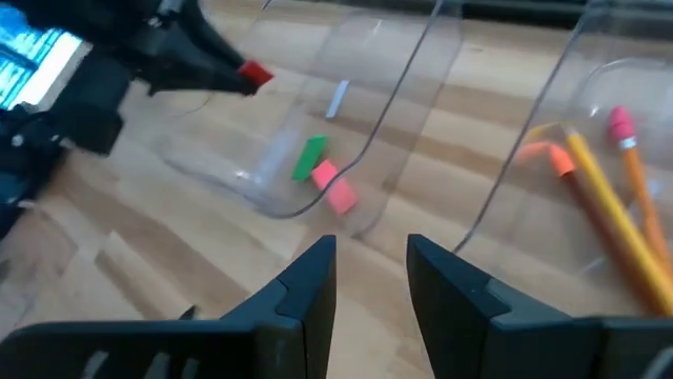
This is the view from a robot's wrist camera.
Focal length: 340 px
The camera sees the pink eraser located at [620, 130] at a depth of 233 millimeters.
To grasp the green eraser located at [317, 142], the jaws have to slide left.
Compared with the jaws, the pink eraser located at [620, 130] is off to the right.
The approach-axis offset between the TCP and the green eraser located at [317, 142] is 234 millimeters.
